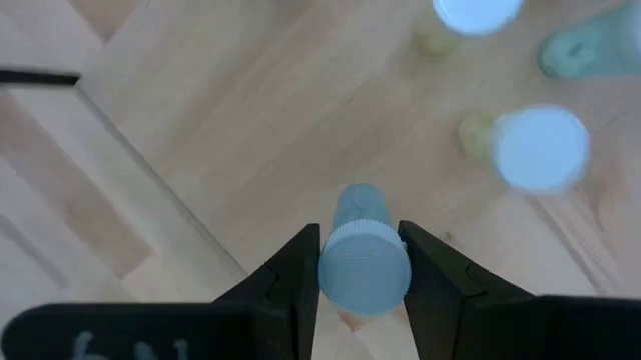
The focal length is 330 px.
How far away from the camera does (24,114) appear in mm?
242

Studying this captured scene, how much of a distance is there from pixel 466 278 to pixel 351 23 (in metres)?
0.128

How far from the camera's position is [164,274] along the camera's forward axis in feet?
0.857

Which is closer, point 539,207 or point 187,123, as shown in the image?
point 187,123

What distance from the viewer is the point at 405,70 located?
15.4 centimetres

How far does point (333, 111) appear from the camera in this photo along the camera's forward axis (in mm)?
164

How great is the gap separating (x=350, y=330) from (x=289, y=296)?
20.7 cm

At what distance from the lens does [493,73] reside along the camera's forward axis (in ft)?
0.487

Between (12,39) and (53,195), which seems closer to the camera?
(12,39)

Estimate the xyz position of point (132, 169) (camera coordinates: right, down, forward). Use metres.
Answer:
(-0.144, -0.008, 0.240)

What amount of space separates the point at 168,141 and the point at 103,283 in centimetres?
17.6

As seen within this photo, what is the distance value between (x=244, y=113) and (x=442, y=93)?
99 millimetres

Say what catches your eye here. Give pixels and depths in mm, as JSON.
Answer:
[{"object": "teal bottle", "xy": [362, 254], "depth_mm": 83}]

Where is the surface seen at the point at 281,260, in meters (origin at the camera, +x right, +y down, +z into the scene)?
(-0.010, 0.019, 0.077)

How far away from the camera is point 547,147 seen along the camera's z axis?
96 mm

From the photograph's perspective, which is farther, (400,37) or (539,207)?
(539,207)

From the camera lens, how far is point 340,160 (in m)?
0.170

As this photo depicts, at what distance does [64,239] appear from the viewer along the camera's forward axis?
0.877 ft
